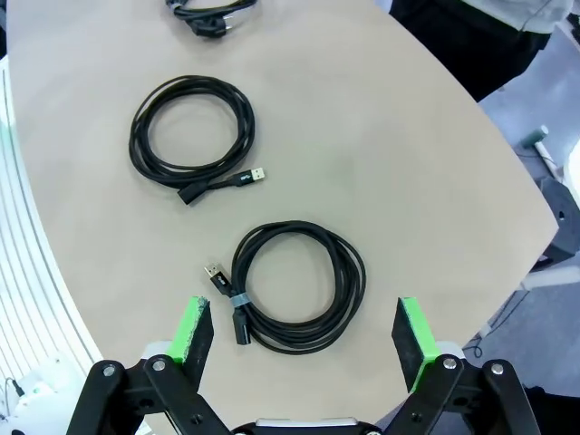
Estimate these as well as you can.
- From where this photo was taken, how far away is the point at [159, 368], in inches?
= 3.5
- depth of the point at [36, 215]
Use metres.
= 0.488
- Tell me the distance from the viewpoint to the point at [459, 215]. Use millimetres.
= 368
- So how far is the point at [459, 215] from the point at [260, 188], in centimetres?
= 24.3
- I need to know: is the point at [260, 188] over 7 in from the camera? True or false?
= True
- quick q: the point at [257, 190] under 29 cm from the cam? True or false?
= False
